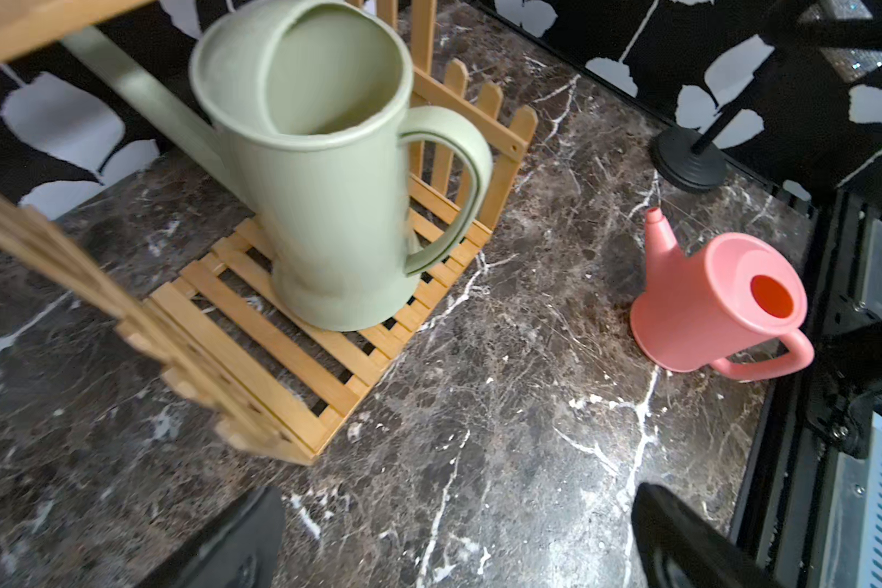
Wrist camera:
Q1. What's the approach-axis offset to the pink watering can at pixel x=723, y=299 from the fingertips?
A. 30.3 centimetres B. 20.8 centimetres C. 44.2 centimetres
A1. B

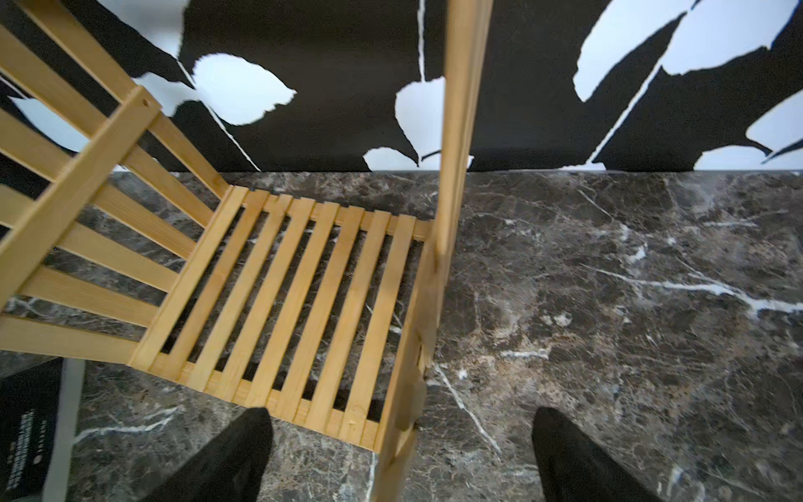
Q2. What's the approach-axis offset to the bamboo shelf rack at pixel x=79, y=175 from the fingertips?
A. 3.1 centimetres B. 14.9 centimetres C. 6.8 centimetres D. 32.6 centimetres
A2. B

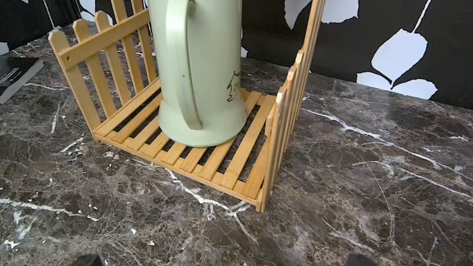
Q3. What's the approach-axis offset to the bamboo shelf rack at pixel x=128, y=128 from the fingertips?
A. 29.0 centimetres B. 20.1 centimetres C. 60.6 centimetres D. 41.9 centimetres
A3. A

